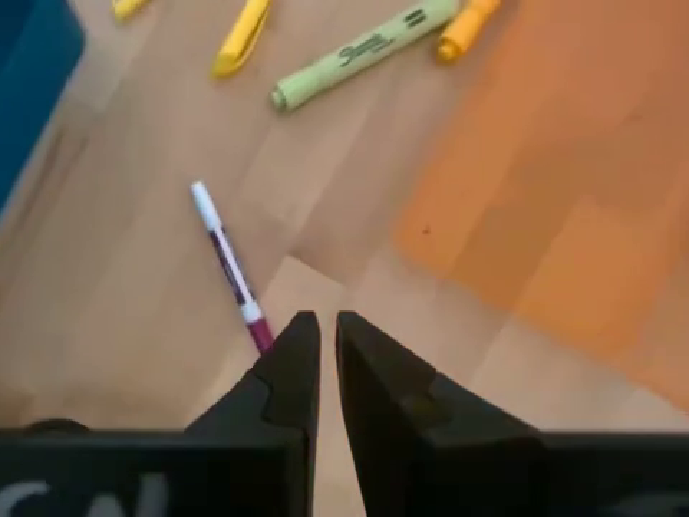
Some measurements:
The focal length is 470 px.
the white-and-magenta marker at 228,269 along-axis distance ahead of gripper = 0.167 m
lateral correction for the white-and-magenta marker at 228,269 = Left
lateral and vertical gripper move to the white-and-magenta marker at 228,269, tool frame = Left: 0.040 m and down: 0.050 m
